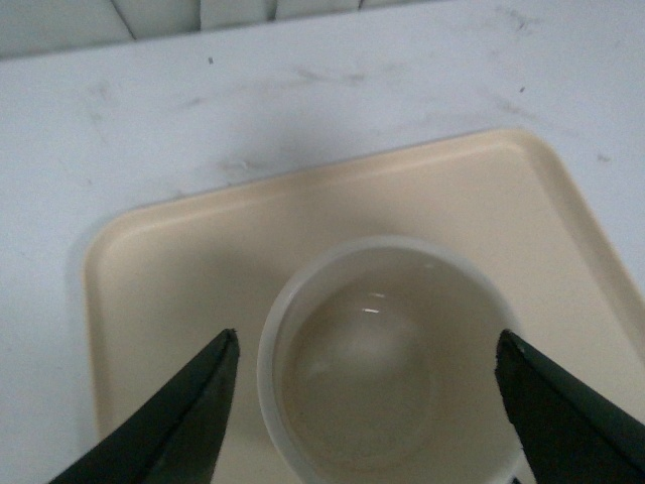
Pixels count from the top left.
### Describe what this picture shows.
A pale, round, open-topped cup sits on a beige tray with rounded corners, with two dark gripper fingers reaching in from the bottom of the view.

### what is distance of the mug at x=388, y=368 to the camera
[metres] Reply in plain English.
Its depth is about 0.211 meters.

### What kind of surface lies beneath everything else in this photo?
It is a pale, whitish surface with faint greyish marks and a few dark specks.

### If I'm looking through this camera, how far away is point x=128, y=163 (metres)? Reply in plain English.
About 0.254 meters.

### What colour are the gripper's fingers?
Black

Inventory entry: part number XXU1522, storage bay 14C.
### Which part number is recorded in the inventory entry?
The recorded part number is XXU1522.

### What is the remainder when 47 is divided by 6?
The remainder is 5.

